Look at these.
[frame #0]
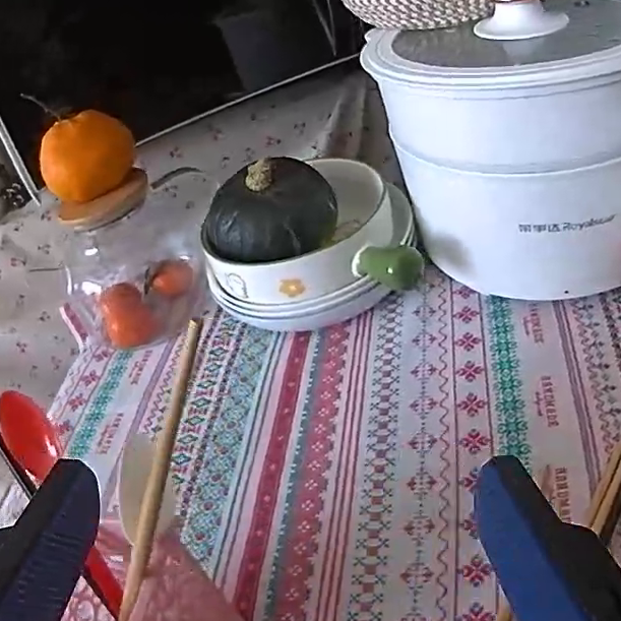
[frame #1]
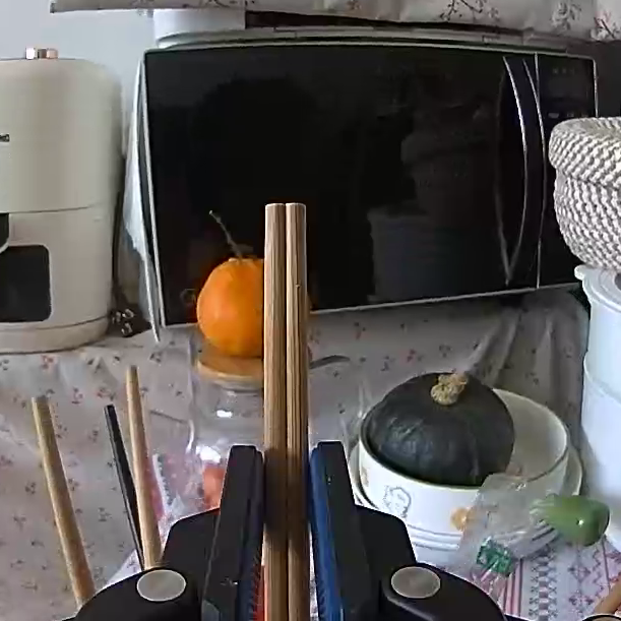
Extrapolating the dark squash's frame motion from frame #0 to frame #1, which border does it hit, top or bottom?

Bottom.

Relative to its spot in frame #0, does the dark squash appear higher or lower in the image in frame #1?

Lower.

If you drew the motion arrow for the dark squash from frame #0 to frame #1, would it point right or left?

Right.

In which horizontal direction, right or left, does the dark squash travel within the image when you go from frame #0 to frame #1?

Right.

